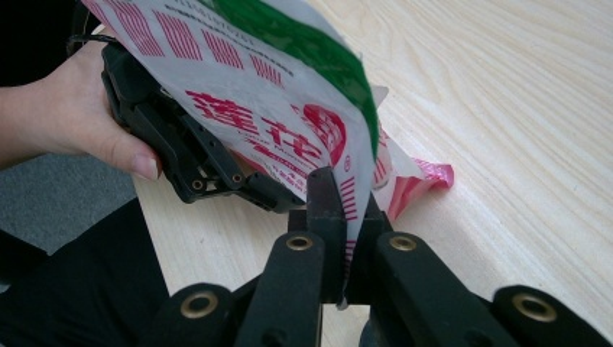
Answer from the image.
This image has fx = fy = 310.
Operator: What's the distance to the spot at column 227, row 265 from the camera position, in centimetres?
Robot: Looks like 21.2 cm.
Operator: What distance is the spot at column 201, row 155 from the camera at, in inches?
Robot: 7.0 in from the camera.
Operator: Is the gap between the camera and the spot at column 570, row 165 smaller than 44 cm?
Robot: yep
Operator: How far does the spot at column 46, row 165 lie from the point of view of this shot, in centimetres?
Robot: It's roughly 112.1 cm from the lens.
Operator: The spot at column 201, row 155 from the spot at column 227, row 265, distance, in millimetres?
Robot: Looks like 80 mm.
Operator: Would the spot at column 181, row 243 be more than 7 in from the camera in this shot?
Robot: yep
